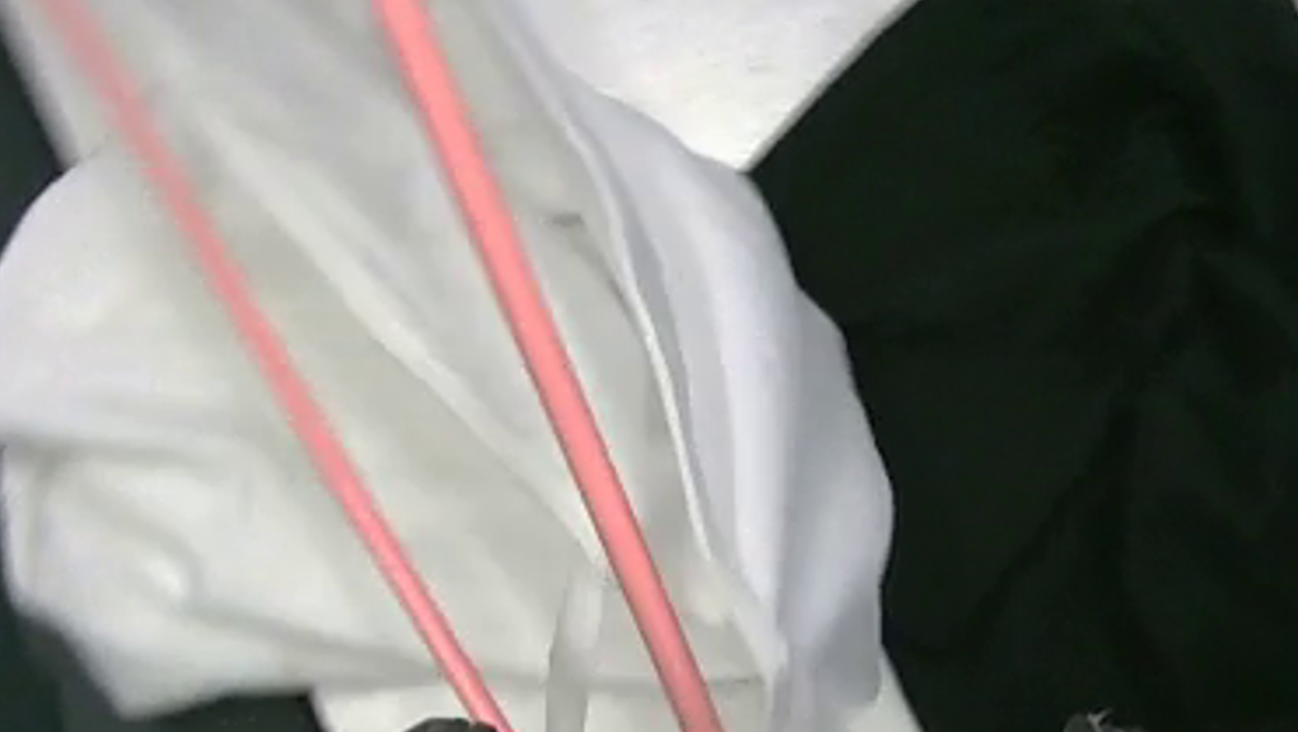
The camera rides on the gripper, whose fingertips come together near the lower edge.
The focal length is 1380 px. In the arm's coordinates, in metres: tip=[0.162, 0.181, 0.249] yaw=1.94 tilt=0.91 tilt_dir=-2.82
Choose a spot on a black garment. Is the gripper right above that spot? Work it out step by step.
Black garment: at (1184, 278)
Where the gripper would land: (709, 656)
Gap right in the picture: about 0.129 m
Gap up in the picture: about 0.106 m
Picture right, in the arm's axes = (cos(yaw), sin(yaw)) = (cos(1.94), sin(1.94)) = (-0.361, 0.933)
Picture up, in the arm's axes = (-sin(yaw), cos(yaw)) = (-0.933, -0.361)
Move = gap right * picture right + gap up * picture up = 0.129 * (-0.361, 0.933) + 0.106 * (-0.933, -0.361) = (-0.145, 0.082) m
Target = tip + move = (0.162, 0.181) + (-0.145, 0.082) = (0.017, 0.263) m
Length of the move = sqrt((-0.145)^2 + 0.082^2) = 0.167 m
Lined up (within 0.02 m)? 0.167 >= 0.02, so no
